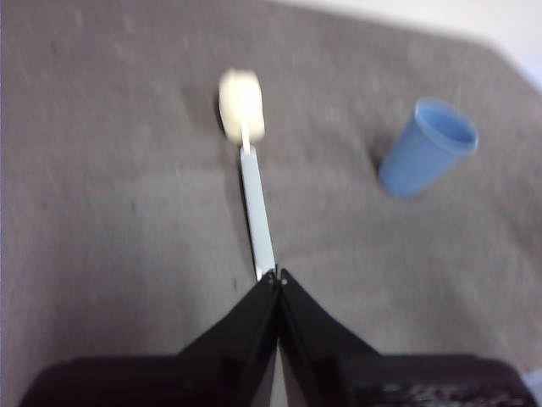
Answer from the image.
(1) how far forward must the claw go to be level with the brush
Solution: 25.5 cm
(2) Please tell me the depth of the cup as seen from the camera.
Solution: 44.4 cm
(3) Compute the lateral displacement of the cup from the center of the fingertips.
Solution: 17.0 cm to the right
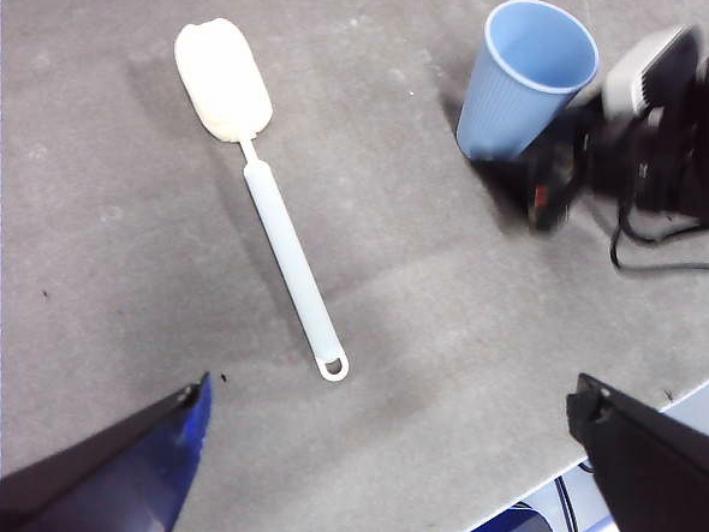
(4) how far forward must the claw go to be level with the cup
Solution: 27.4 cm
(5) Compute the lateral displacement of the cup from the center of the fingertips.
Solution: 8.6 cm to the right
